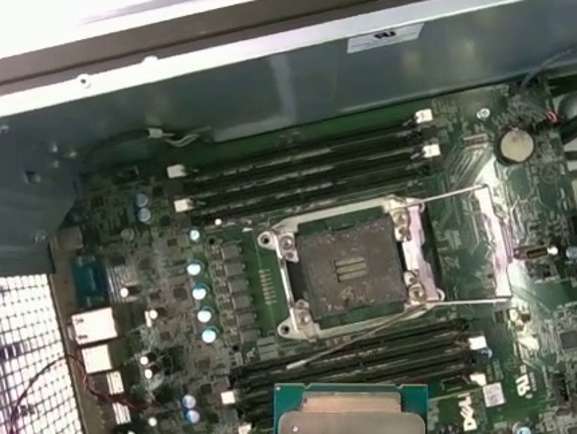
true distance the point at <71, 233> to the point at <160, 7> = 15.8 cm
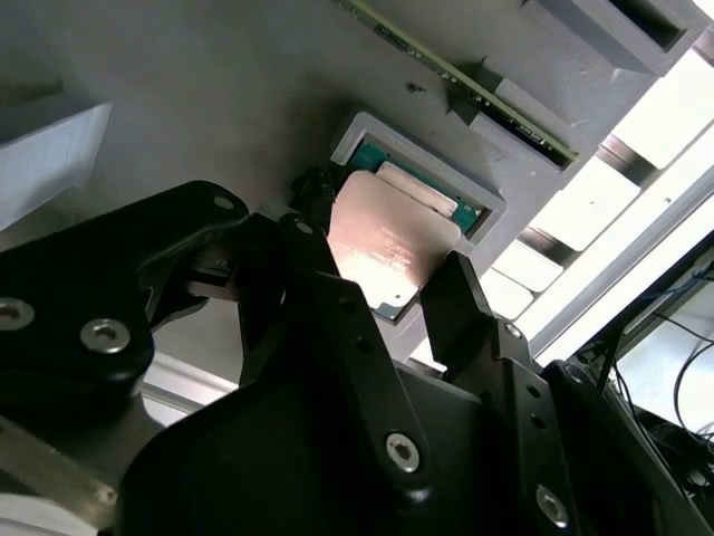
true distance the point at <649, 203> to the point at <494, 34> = 9.0 cm
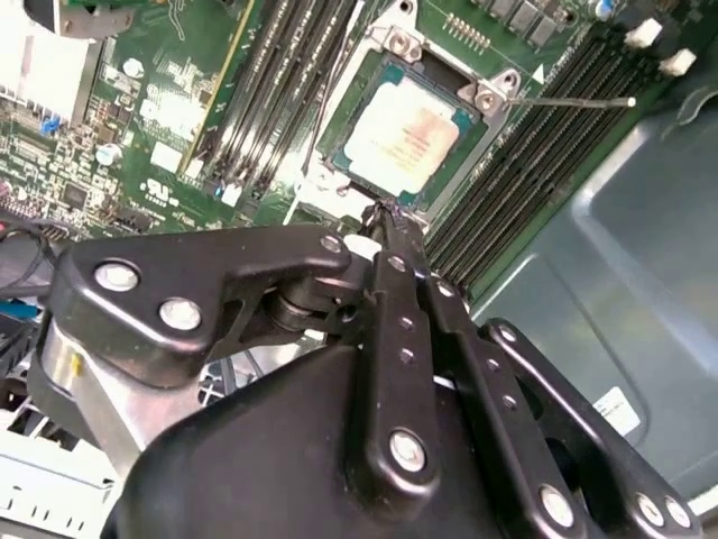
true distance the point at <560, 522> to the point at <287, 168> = 19.1 cm
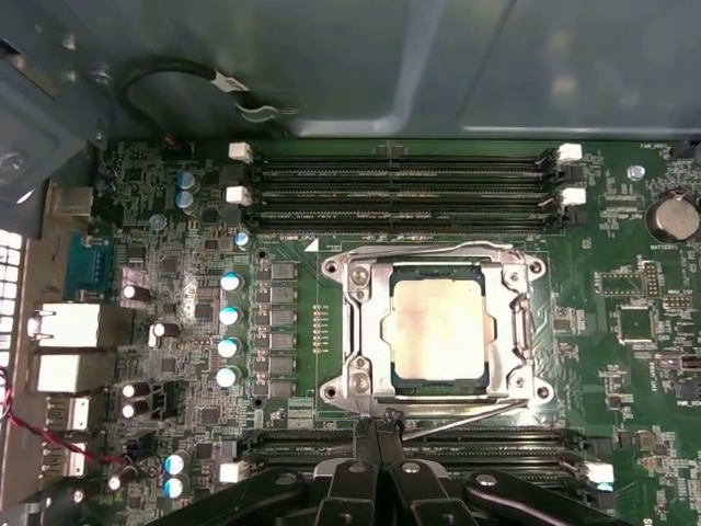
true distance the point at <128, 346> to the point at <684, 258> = 26.3 cm
